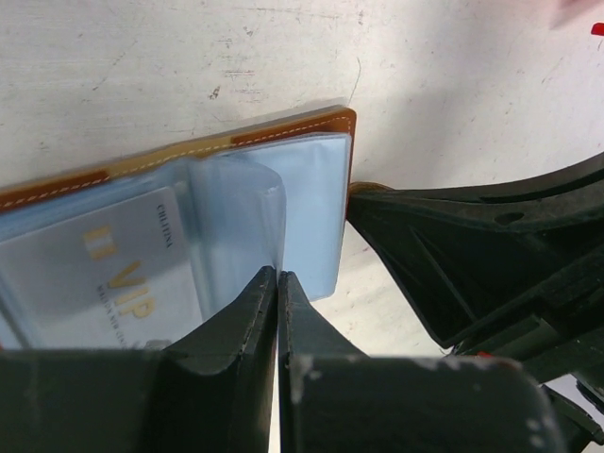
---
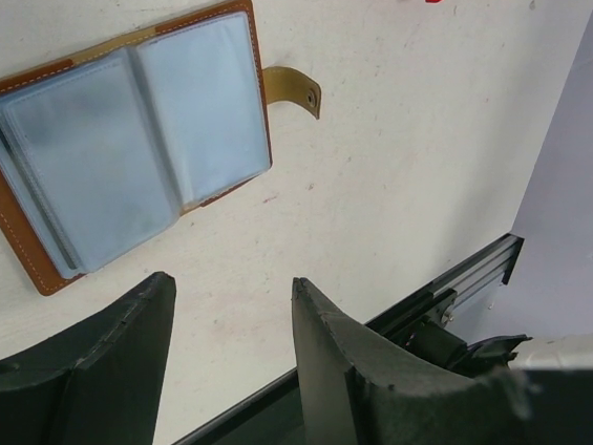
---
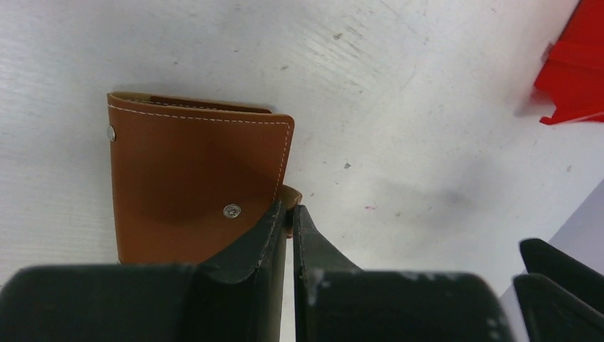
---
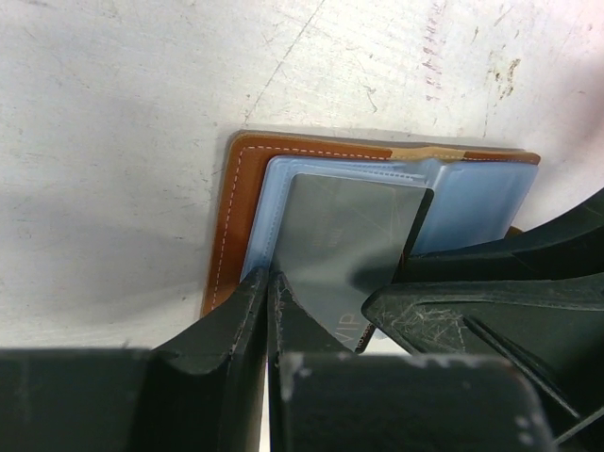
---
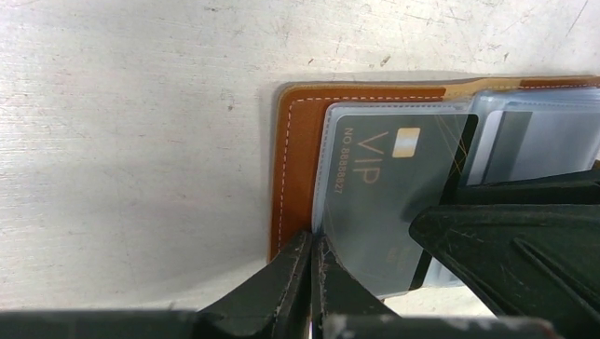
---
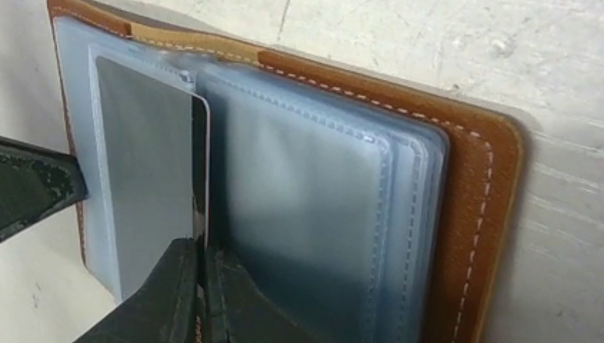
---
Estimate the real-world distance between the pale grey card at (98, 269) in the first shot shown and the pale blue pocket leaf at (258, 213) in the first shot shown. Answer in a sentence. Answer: The pale grey card at (98, 269) in the first shot shown and the pale blue pocket leaf at (258, 213) in the first shot shown sit about 5.7cm from each other.
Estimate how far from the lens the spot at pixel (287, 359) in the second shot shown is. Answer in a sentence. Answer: The distance between the lens and the spot at pixel (287, 359) in the second shot shown is 42.6cm.
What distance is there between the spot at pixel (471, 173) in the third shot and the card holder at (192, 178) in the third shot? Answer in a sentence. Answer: From the spot at pixel (471, 173) in the third shot to the card holder at (192, 178) in the third shot it is 27.1cm.
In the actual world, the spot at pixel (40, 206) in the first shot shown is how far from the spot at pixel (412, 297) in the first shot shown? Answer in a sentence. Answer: Measured in 3D, the distance from the spot at pixel (40, 206) in the first shot shown to the spot at pixel (412, 297) in the first shot shown is 15.2cm.
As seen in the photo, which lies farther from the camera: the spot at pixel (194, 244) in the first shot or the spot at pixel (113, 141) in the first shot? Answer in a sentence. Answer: Seen from the camera, of the spot at pixel (194, 244) in the first shot and the spot at pixel (113, 141) in the first shot the further one is the spot at pixel (194, 244) in the first shot.
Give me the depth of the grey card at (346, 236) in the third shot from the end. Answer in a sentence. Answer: The camera's distance to the grey card at (346, 236) in the third shot from the end comes out to 15.4cm.
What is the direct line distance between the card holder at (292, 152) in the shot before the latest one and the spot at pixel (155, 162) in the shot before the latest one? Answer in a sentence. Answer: The segment joining the card holder at (292, 152) in the shot before the latest one and the spot at pixel (155, 162) in the shot before the latest one has a length of 4.1cm.
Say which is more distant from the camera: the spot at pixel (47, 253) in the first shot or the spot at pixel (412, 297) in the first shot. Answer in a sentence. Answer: Comparing the spot at pixel (47, 253) in the first shot with the spot at pixel (412, 297) in the first shot, the object at greater depth is the spot at pixel (412, 297) in the first shot.
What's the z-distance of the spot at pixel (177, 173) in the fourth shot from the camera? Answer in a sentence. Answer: Along the camera's viewing axis, the spot at pixel (177, 173) in the fourth shot is 12.0cm out.
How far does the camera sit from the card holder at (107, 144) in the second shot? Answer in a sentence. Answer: As far as I can tell, the card holder at (107, 144) in the second shot is 20.5cm from the camera.
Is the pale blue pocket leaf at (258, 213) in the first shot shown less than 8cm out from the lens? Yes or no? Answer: No
